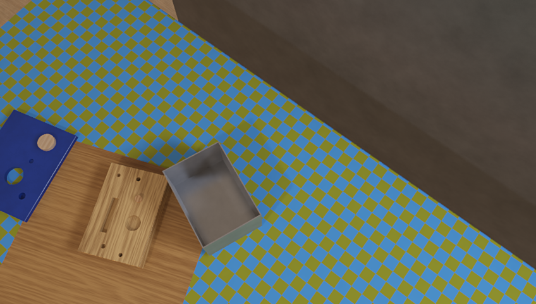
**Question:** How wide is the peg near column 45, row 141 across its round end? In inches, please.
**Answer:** 1

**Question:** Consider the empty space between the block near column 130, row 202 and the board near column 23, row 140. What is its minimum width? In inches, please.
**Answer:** 3

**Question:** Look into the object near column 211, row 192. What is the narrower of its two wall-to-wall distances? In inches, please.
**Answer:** 4

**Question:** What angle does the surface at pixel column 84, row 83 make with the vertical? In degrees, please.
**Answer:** 90

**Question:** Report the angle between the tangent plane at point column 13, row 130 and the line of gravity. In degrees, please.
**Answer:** 90

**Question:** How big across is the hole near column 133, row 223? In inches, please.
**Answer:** 1

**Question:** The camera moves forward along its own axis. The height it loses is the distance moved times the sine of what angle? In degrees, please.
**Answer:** 70

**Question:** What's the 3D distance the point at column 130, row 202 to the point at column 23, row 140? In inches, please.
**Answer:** 9

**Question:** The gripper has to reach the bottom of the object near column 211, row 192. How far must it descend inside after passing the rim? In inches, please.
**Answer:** 3

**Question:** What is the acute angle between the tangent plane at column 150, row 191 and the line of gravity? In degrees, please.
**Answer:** 90

